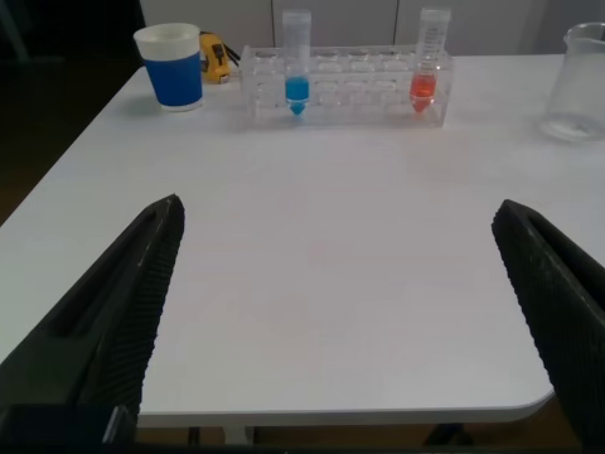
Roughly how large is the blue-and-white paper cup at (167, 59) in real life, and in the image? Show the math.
Physical size ~ 10.6 cm
Edge pixels: (166, 24), (169, 110)
Size in pixels = sqrt((169 - 166)**2 + (110 - 24)**2) = 86 px
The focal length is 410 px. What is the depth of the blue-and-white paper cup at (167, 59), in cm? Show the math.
Depth = focal length * physical size / size in pixels = 410 * 10.6 / 86 = 50.5 cm
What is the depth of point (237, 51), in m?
1.328
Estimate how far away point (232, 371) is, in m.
0.247
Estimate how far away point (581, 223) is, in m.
0.344
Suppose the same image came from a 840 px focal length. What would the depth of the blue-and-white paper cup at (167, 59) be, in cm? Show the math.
Depth = focal length * physical size / size in pixels = 840 * 10.6 / 86 = 103.5 cm
